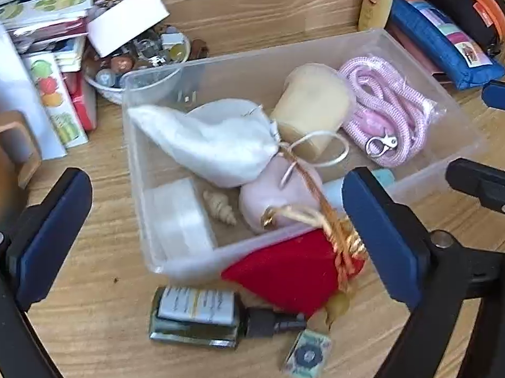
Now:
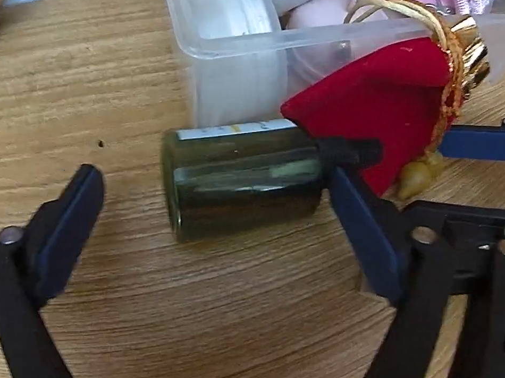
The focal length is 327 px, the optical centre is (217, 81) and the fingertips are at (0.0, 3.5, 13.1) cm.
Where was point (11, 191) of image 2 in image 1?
[59, 310]
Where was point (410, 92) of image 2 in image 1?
[308, 261]
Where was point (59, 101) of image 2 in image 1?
[84, 250]
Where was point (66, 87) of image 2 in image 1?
[87, 240]
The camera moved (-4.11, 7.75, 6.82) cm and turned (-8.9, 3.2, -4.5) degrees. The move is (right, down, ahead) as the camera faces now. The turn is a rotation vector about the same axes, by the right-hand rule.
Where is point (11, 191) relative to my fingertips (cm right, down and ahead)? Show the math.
Same point in image 1: (59, 310)
Lens distortion: too large to triangulate
Depth by eye ≈ 12.2 cm
Right of the camera ≈ -9.4 cm
Down from the camera ≈ 5.0 cm
Offset = (right, down, depth) − fingertips = (-9.4, 5.0, 12.2) − (0.0, 3.5, 13.1) = (-9.4, 1.5, -0.9) cm
Is that point where the fingertips would close? no
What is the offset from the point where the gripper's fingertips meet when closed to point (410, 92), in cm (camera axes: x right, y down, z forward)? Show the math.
Same point in image 1: (308, 261)
Lens distortion: too large to triangulate
Depth by eye ≈ 11.3 cm
Right of the camera ≈ 7.6 cm
Down from the camera ≈ 0.4 cm
Offset = (right, down, depth) − fingertips = (7.6, 0.4, 11.3) − (0.0, 3.5, 13.1) = (7.6, -3.1, -1.8) cm
Is that point where the fingertips would close? no
